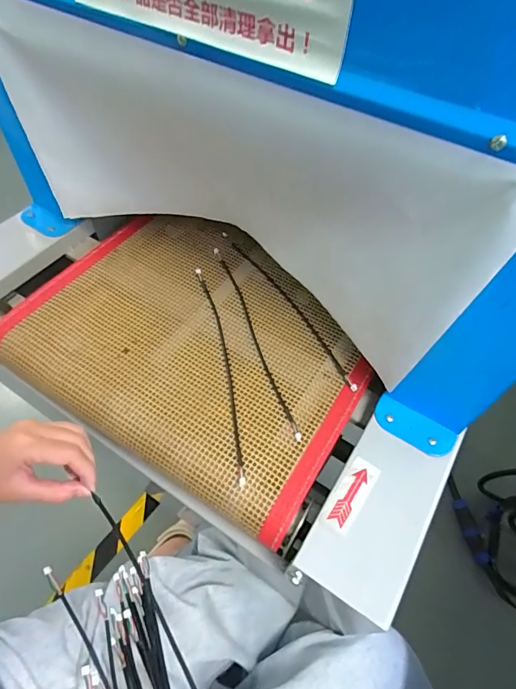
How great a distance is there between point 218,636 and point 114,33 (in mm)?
545

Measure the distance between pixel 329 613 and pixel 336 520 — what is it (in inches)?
8.35

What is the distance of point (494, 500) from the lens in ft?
3.369

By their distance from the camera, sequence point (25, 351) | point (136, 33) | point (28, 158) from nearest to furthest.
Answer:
1. point (136, 33)
2. point (25, 351)
3. point (28, 158)

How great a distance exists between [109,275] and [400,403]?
384 millimetres

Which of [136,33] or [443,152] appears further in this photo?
[136,33]

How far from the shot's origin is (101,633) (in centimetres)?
38.3

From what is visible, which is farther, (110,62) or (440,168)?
(110,62)

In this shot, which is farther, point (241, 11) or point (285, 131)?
point (285, 131)

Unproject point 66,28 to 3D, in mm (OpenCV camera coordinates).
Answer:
(-154, -254, 338)

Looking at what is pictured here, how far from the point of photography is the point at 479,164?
0.230 m

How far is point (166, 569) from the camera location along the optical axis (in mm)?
457

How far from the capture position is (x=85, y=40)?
1.094 ft

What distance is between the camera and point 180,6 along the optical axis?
0.876ft

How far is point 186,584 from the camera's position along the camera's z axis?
0.463 meters

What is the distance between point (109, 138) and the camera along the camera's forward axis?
41.7 centimetres

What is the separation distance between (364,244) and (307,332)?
0.543 ft

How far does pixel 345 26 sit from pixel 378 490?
1.124 ft

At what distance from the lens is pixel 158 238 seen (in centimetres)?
59.0

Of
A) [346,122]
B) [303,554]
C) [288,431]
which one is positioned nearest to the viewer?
[346,122]

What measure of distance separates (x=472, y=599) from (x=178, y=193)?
100.6 centimetres

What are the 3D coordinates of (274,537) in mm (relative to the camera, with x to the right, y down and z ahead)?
(15, 171, 373)

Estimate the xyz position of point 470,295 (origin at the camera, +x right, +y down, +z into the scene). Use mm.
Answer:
(147, -33, 290)
